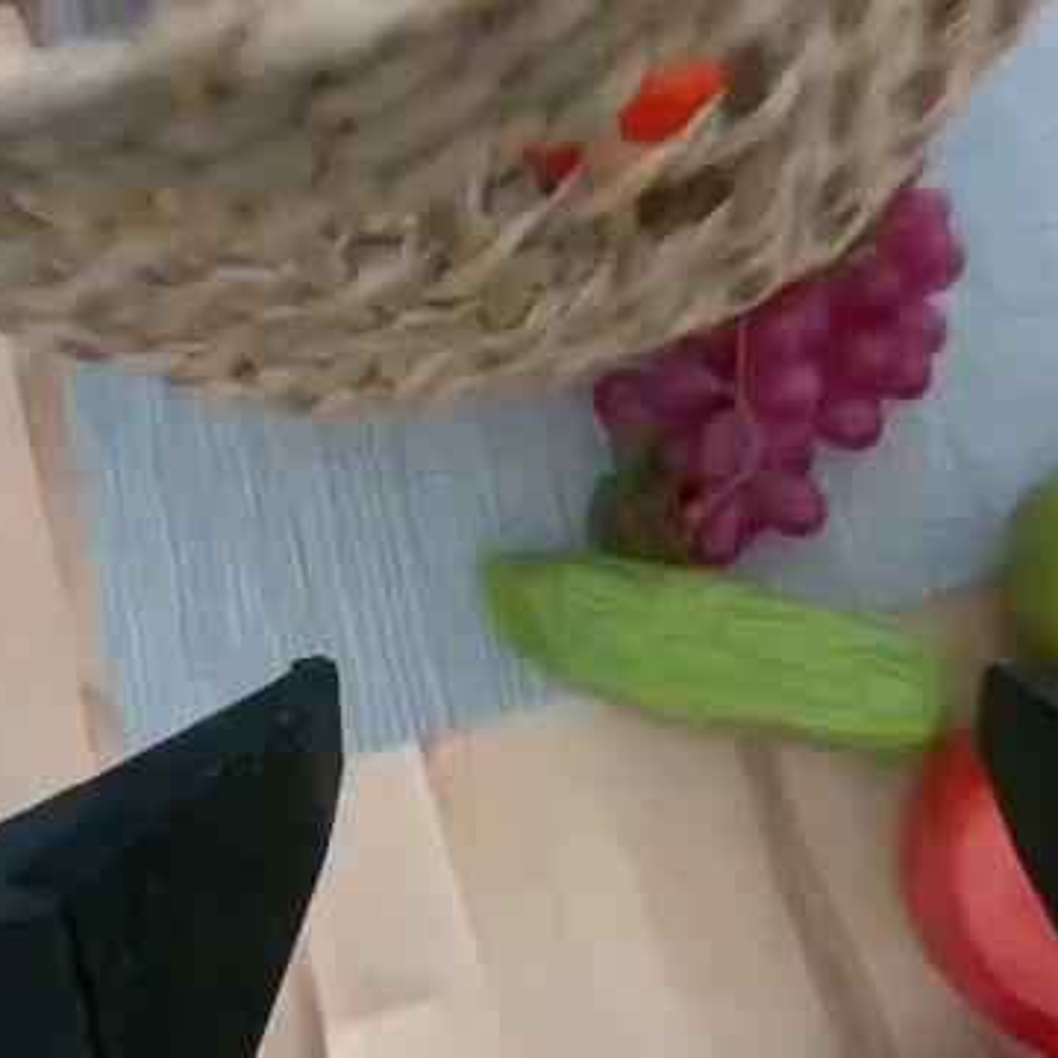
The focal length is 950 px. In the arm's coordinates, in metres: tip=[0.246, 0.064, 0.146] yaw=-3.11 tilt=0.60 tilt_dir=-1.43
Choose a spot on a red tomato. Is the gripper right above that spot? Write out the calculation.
Red tomato: at (988, 938)
Spot straight below the gripper: (669, 734)
Error right in the picture ≈ 0.065 m
Error up in the picture ≈ -0.044 m
Picture right, in the arm's axes = (cos(yaw), sin(yaw)) = (cos(-3.11), sin(-3.11)) = (-1.000, -0.032)
Picture up, in the arm's axes = (-sin(yaw), cos(yaw)) = (0.032, -1.000)
Move = error right * picture right + error up * picture up = 0.065 * (-1.000, -0.032) + (-0.044) * (0.032, -1.000) = (-0.066, 0.042) m
New position = tip + move = (0.246, 0.064) + (-0.066, 0.042) = (0.180, 0.106) m
Distance to move = sqrt((-0.066)^2 + 0.042^2) = 0.078 m
Lined up (within 0.02 m)? 0.078 >= 0.02, so no
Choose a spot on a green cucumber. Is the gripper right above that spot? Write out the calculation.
Green cucumber: at (662, 636)
Spot straight below the gripper: (669, 734)
Error right in the picture ≈ -0.001 m
Error up in the picture ≈ 0.022 m
Picture right, in the arm's axes = (cos(yaw), sin(yaw)) = (cos(-3.11), sin(-3.11)) = (-1.000, -0.032)
Picture up, in the arm's axes = (-sin(yaw), cos(yaw)) = (0.032, -1.000)
Move = error right * picture right + error up * picture up = -0.001 * (-1.000, -0.032) + 0.022 * (0.032, -1.000) = (0.002, -0.022) m
New position = tip + move = (0.246, 0.064) + (0.002, -0.022) = (0.248, 0.042) m
Distance to move = sqrt(0.002^2 + (-0.022)^2) = 0.022 m
Lined up (within 0.02 m)? 0.022 >= 0.02, so no
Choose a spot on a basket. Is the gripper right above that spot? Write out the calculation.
Basket: at (204, 186)
Spot straight below the gripper: (669, 734)
Error right in the picture ≈ -0.058 m
Error up in the picture ≈ 0.063 m
Picture right, in the arm's axes = (cos(yaw), sin(yaw)) = (cos(-3.11), sin(-3.11)) = (-1.000, -0.032)
Picture up, in the arm's axes = (-sin(yaw), cos(yaw)) = (0.032, -1.000)
Move = error right * picture right + error up * picture up = -0.058 * (-1.000, -0.032) + 0.063 * (0.032, -1.000) = (0.060, -0.061) m
New position = tip + move = (0.246, 0.064) + (0.060, -0.061) = (0.306, 0.003) m
Distance to move = sqrt(0.060^2 + (-0.061)^2) = 0.086 m
Lined up (within 0.02 m)? 0.086 >= 0.02, so no
